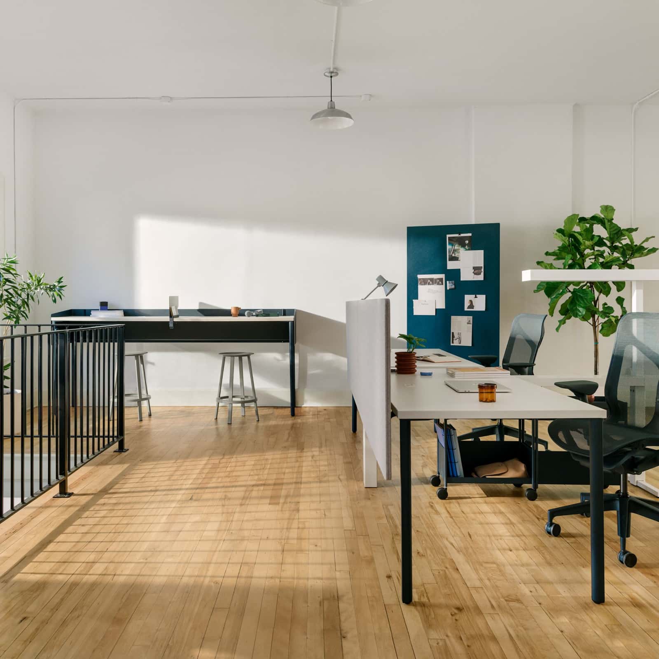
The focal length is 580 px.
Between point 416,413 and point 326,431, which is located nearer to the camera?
point 416,413

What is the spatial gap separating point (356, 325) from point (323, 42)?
2.40m

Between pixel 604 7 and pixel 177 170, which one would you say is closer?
pixel 604 7

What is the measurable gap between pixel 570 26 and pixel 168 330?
4147mm

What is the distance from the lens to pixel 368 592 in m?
2.12

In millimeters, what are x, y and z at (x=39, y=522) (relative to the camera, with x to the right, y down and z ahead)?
(-1402, 936, 2783)

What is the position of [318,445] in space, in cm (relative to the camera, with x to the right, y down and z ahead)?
(-8, 87, 434)

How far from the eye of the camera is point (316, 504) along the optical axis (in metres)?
3.06

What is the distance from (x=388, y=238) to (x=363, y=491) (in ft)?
10.9

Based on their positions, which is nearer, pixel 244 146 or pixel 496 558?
pixel 496 558

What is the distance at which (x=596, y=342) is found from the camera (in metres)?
5.36

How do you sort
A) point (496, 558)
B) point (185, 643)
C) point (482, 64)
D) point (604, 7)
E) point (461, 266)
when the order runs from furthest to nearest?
point (461, 266) > point (482, 64) > point (604, 7) > point (496, 558) > point (185, 643)

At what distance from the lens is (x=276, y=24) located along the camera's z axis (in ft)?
13.3

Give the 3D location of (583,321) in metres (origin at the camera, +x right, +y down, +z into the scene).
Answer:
(2.41, -0.08, 5.45)

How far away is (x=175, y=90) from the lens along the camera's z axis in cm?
535

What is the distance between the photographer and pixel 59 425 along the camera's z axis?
121 inches

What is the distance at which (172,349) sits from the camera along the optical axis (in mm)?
6016

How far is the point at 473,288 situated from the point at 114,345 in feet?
11.0

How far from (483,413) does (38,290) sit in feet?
17.4

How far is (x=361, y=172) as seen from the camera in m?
5.91

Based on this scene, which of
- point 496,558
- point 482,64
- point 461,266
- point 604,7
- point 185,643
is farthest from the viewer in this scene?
point 461,266

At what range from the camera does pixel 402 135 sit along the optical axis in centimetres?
591

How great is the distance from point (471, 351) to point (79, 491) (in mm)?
3735
